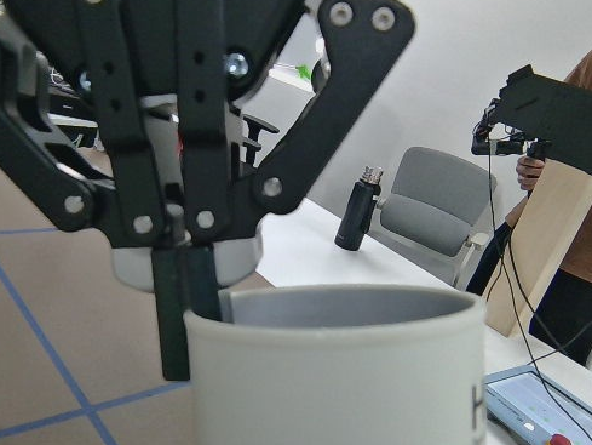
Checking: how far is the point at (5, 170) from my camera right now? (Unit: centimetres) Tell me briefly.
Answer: In camera coordinates, the point at (5, 170) has a depth of 15.2 cm.
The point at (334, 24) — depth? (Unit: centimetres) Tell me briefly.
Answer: The camera sees the point at (334, 24) at a depth of 14.1 cm.
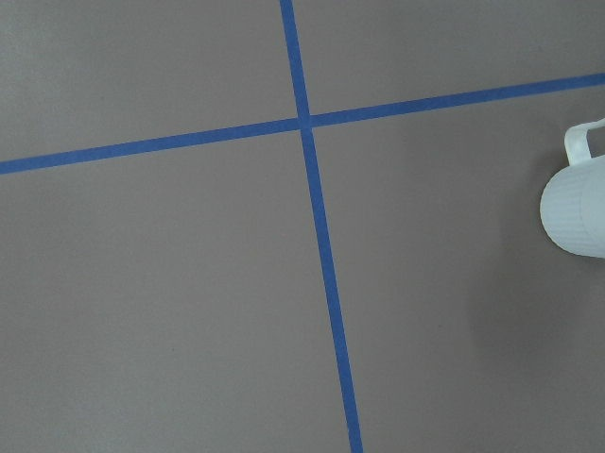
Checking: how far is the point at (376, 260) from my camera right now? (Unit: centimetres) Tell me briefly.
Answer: In camera coordinates, the point at (376, 260) has a depth of 36.5 cm.
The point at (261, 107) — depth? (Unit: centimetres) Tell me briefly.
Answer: The camera sees the point at (261, 107) at a depth of 36.0 cm.
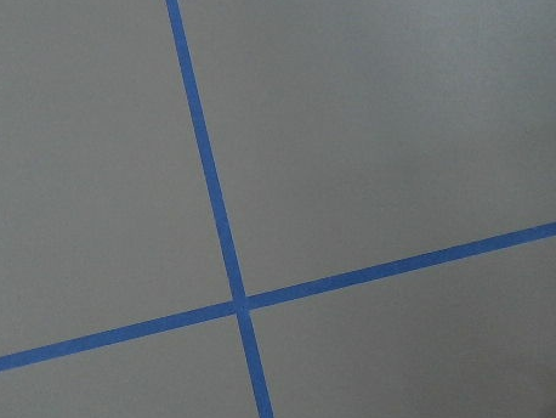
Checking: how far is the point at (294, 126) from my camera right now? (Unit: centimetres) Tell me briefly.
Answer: In camera coordinates, the point at (294, 126) has a depth of 45.9 cm.
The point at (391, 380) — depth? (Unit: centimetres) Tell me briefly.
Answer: The camera sees the point at (391, 380) at a depth of 41.7 cm.
